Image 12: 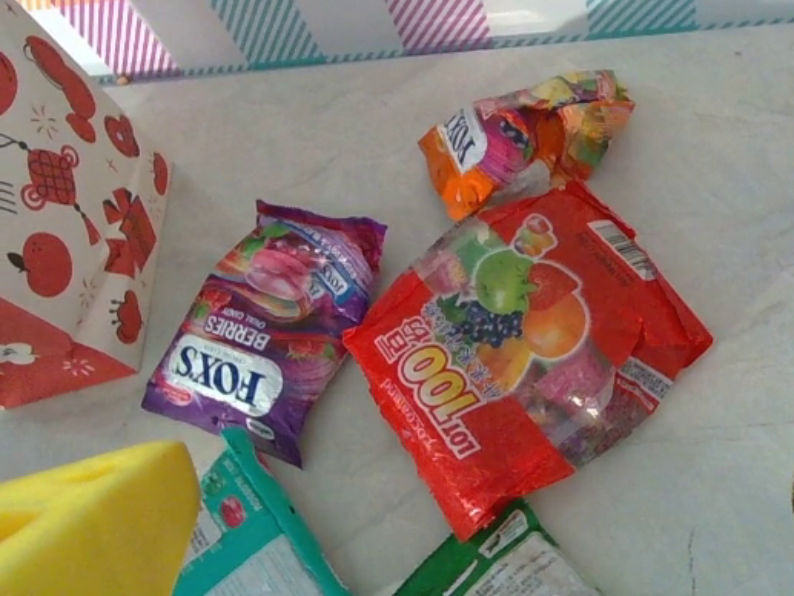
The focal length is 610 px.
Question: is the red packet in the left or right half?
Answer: right

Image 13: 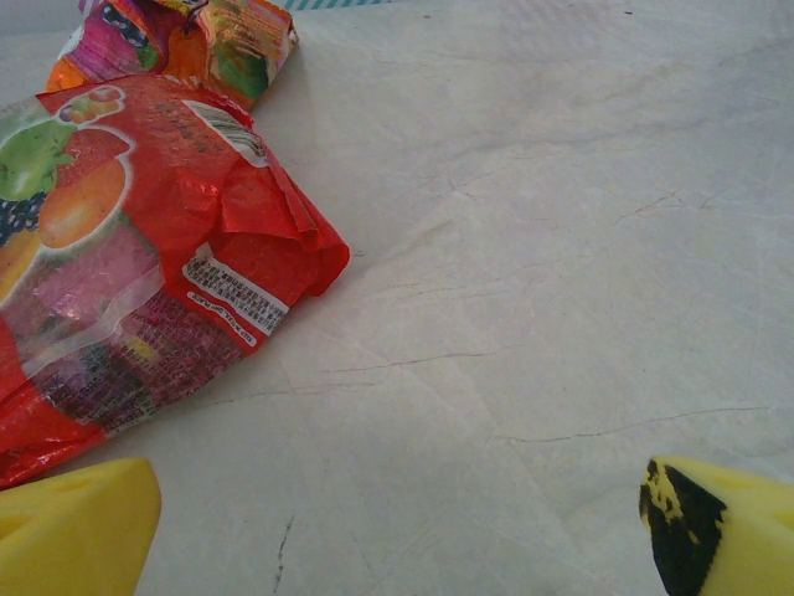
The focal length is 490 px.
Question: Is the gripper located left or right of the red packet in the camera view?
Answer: right

